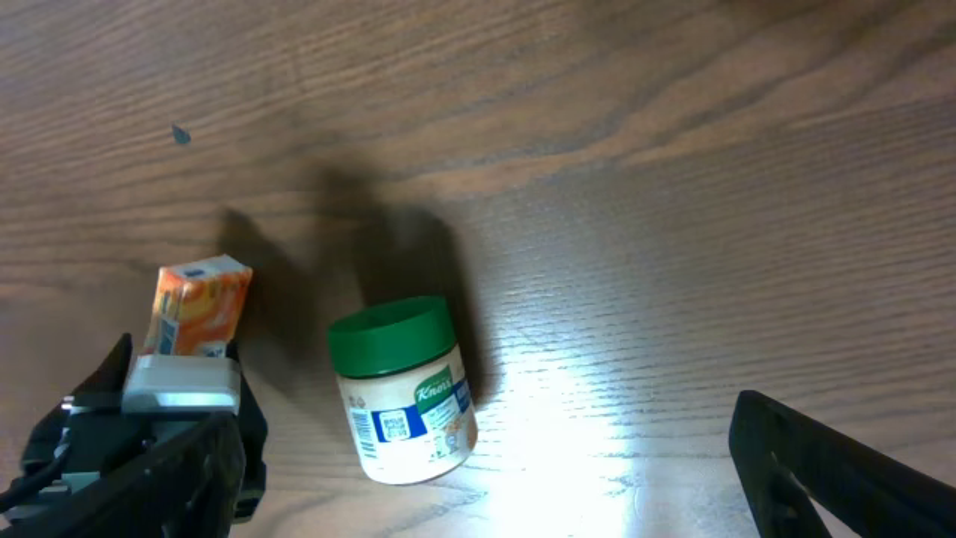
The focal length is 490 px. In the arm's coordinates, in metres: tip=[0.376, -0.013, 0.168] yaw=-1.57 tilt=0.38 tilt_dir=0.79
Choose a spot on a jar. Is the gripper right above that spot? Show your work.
Jar: at (393, 344)
Spot straight below the gripper: (564, 280)
Error right in the image ≈ -0.074 m
Error up in the image ≈ -0.024 m
Image right, in the arm's axes = (cos(yaw), sin(yaw)) = (cos(-1.57), sin(-1.57)) = (0.001, -1.000)
Image up, in the arm's axes = (-sin(yaw), cos(yaw)) = (1.000, 0.001)
Move = error right × image right + error up × image up = -0.074 × (0.001, -1.000) + (-0.024) × (1.000, 0.001) = (-0.024, 0.074) m
Goal = tip + move = (0.376, -0.013) + (-0.024, 0.074) = (0.352, 0.061) m
Length of the move = √((-0.024)² + 0.074²) = 0.078 m
Lined up (within 0.02 m)? 0.078 ≥ 0.02, so no
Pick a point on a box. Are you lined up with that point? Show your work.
Box: at (203, 286)
Spot straight below the gripper: (564, 280)
Error right in the image ≈ -0.204 m
Error up in the image ≈ -0.008 m
Image right, in the arm's axes = (cos(yaw), sin(yaw)) = (cos(-1.57), sin(-1.57)) = (0.001, -1.000)
Image up, in the arm's axes = (-sin(yaw), cos(yaw)) = (1.000, 0.001)
Move = error right × image right + error up × image up = -0.204 × (0.001, -1.000) + (-0.008) × (1.000, 0.001) = (-0.008, 0.204) m
Goal = tip + move = (0.376, -0.013) + (-0.008, 0.204) = (0.368, 0.191) m
Length of the move = √((-0.008)² + 0.204²) = 0.204 m
Lined up (within 0.02 m)? 0.204 ≥ 0.02, so no
